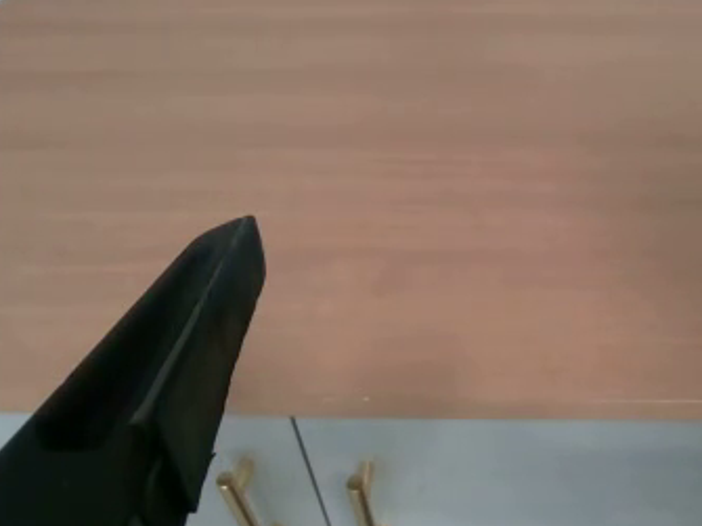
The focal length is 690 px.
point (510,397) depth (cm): 35
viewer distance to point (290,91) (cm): 61
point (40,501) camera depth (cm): 8
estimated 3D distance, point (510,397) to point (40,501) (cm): 30
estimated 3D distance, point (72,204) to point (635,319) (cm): 40
